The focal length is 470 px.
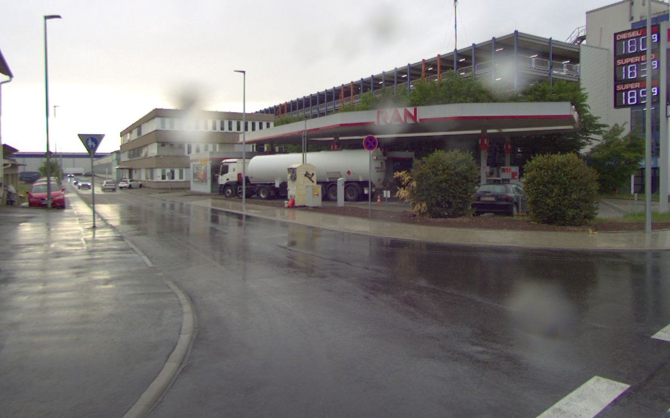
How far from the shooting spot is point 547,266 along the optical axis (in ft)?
51.0

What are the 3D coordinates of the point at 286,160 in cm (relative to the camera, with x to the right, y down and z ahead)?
(-353, -337, 3324)

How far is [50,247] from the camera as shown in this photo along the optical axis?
386 inches

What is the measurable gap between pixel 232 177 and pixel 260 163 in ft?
9.82

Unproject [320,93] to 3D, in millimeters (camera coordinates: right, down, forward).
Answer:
(-2575, -18761, 78001)

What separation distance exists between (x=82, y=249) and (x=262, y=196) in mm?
24703

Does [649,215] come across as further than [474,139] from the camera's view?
No

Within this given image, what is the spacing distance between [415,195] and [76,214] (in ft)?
47.9

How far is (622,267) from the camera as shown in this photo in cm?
886

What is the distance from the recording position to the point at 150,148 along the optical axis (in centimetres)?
6742

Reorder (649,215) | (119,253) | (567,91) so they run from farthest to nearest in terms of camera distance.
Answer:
(567,91) → (649,215) → (119,253)

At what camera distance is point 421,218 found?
17149mm

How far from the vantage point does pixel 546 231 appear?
46.3 ft

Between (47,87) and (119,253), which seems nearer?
(119,253)

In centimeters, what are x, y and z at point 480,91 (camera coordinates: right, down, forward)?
(1399, -1093, 4546)

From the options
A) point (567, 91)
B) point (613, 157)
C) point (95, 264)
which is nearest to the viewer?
point (95, 264)

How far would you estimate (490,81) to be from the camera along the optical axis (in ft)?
142

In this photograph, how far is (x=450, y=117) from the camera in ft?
84.8

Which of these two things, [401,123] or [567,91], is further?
[567,91]

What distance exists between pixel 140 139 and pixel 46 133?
5522cm

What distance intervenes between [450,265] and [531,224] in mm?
3116

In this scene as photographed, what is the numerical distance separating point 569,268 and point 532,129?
22291mm

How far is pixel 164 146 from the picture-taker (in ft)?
212
